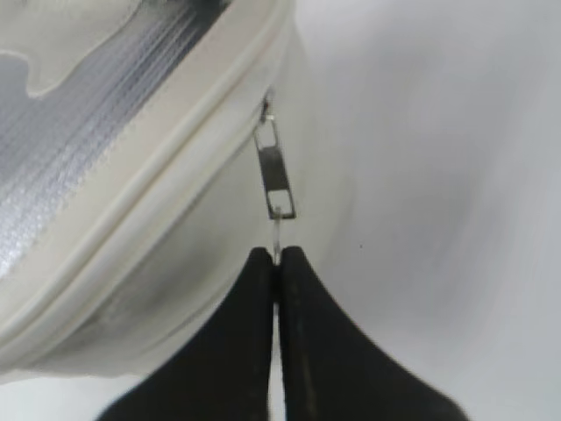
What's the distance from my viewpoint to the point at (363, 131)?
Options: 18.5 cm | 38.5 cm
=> 18.5 cm
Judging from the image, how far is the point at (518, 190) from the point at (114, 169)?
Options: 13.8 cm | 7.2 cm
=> 13.8 cm
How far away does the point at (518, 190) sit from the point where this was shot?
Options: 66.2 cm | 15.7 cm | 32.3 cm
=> 15.7 cm
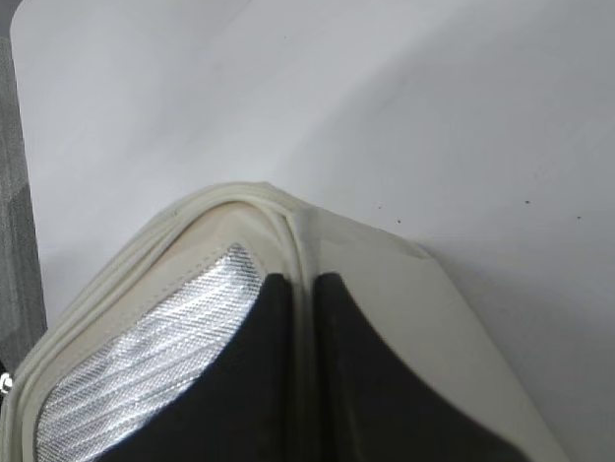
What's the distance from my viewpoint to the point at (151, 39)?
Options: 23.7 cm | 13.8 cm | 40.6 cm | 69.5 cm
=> 40.6 cm
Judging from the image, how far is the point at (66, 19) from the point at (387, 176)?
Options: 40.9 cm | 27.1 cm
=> 40.9 cm
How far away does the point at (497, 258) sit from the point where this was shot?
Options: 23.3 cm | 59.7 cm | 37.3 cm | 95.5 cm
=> 23.3 cm
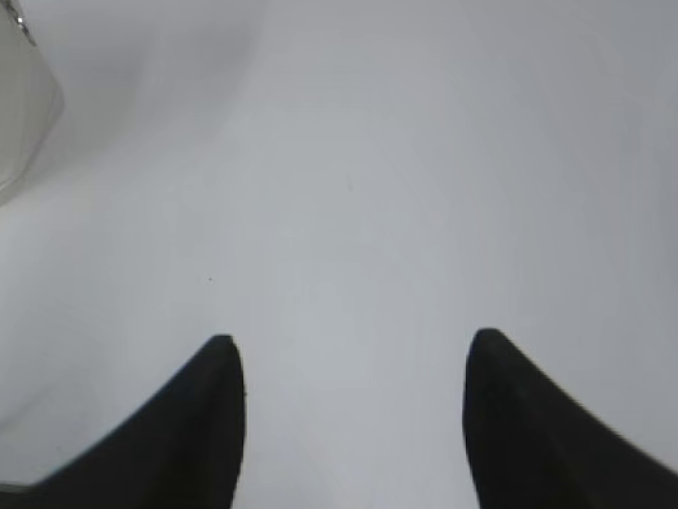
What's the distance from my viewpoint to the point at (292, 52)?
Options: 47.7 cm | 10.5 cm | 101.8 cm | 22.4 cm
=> 47.7 cm
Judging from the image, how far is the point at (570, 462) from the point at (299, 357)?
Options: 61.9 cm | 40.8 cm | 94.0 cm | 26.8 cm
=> 26.8 cm
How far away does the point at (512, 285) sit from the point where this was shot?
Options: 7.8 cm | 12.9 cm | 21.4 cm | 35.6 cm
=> 35.6 cm
